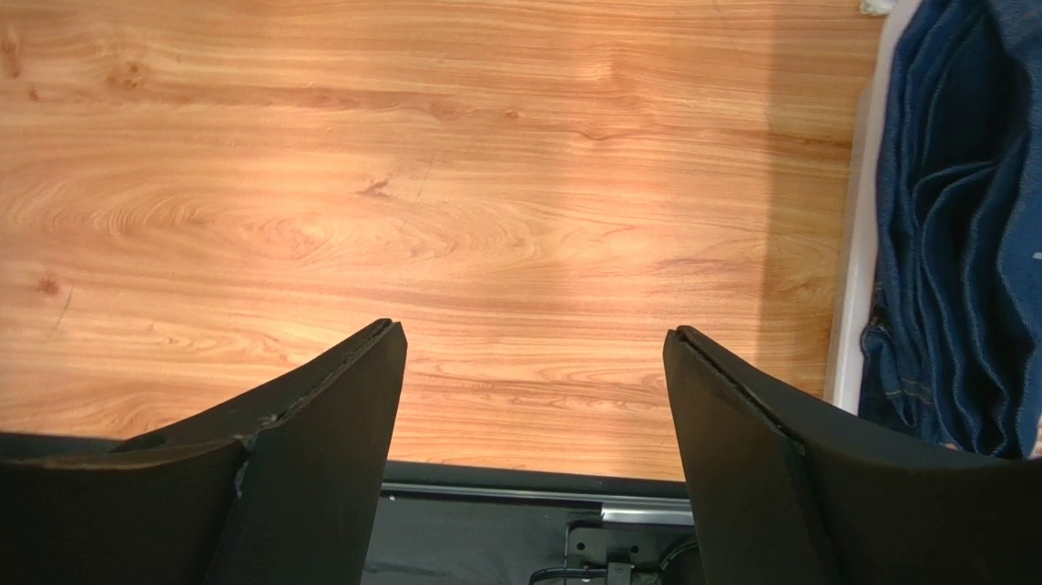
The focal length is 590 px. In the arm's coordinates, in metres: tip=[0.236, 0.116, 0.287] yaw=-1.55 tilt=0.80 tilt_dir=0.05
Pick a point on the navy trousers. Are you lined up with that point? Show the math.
Navy trousers: at (986, 215)
Where the gripper would land if it went straight down: (548, 260)
Offset right in the image ≈ 0.194 m
Offset up in the image ≈ 0.030 m
Image right, in the arm's axes = (cos(yaw), sin(yaw)) = (cos(-1.55), sin(-1.55)) = (0.021, -1.000)
Image up, in the arm's axes = (-sin(yaw), cos(yaw)) = (1.000, 0.021)
Move = offset right · image right + offset up · image up = 0.194 · (0.021, -1.000) + 0.030 · (1.000, 0.021) = (0.034, -0.193) m
New position = tip + move = (0.236, 0.116) + (0.034, -0.193) = (0.270, -0.077) m
Distance to move = √(0.034² + (-0.193)²) = 0.196 m
Lined up (within 0.02 m)? 0.196 ≥ 0.02, so no
